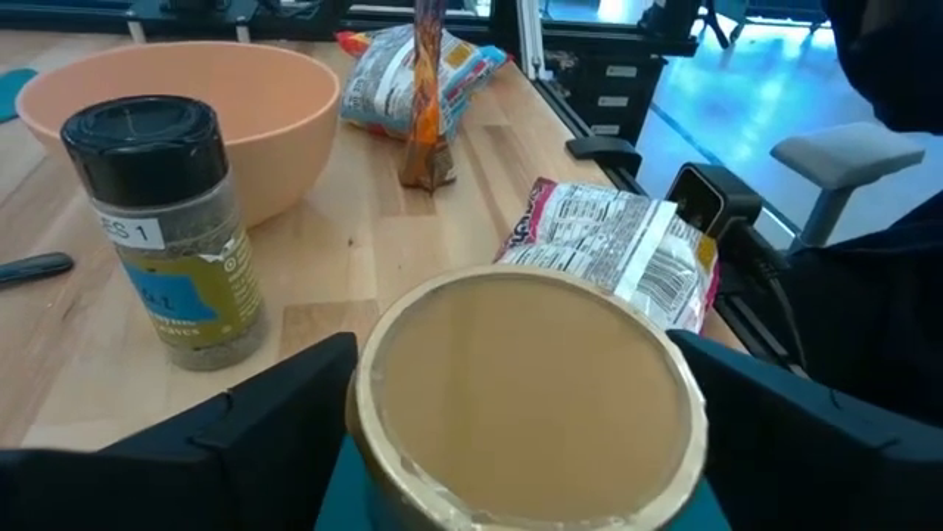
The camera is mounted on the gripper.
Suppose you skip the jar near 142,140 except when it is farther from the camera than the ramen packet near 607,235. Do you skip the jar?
Yes
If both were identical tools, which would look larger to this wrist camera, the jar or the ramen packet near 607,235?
The jar
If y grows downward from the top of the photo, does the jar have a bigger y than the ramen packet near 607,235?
No
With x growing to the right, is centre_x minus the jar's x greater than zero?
Yes
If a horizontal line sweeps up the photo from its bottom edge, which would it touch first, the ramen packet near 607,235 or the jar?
The ramen packet
